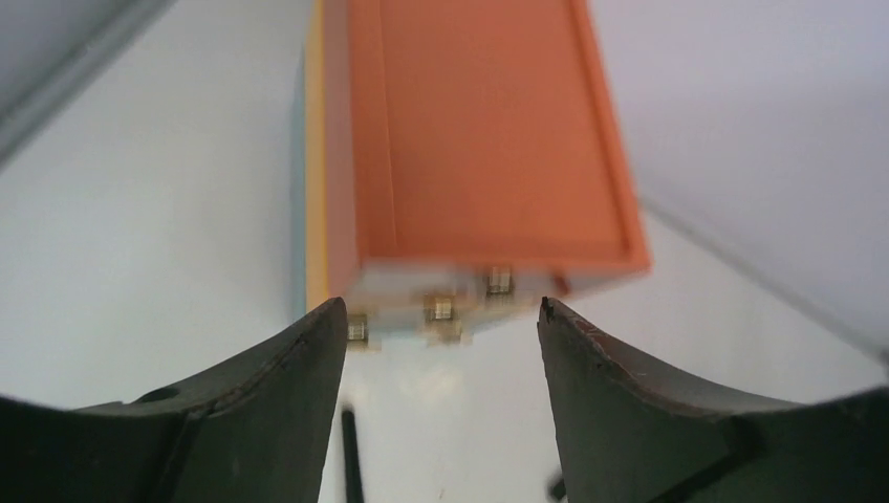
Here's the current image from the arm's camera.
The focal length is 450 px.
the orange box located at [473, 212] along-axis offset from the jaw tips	0.067 m
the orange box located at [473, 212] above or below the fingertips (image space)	above
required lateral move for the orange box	right
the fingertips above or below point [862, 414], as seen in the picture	above
